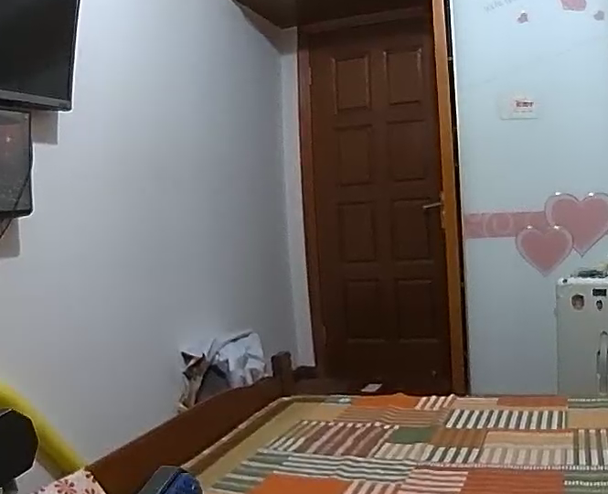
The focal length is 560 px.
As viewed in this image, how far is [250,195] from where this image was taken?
2837 millimetres

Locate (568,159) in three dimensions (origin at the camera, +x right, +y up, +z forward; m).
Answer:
(1.024, 0.370, 2.053)

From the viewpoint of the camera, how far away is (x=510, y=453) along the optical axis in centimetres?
102.3

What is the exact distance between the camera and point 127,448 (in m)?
0.988

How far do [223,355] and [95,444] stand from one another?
0.626 metres

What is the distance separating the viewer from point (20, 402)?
4.594 feet

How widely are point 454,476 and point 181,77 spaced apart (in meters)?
1.948

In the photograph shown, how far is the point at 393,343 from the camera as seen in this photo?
9.762 ft

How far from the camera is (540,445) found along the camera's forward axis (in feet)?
3.396

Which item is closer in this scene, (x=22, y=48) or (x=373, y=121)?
(x=22, y=48)

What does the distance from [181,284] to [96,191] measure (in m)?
0.588

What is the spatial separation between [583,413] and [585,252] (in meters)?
1.040

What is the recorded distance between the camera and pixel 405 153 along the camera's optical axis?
9.610ft

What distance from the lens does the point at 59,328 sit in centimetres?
162.5

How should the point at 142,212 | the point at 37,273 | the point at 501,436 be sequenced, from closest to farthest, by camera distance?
the point at 501,436, the point at 37,273, the point at 142,212

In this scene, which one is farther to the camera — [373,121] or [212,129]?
[373,121]

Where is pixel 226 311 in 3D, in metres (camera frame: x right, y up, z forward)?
(-0.357, -0.283, 2.550)

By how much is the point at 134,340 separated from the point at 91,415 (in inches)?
13.42

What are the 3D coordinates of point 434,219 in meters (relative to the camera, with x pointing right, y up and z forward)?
(0.667, 0.148, 2.861)

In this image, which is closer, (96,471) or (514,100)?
(96,471)

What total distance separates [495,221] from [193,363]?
1.328 meters

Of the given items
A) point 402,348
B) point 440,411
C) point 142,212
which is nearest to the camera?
point 440,411

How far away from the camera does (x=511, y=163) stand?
2.154 m
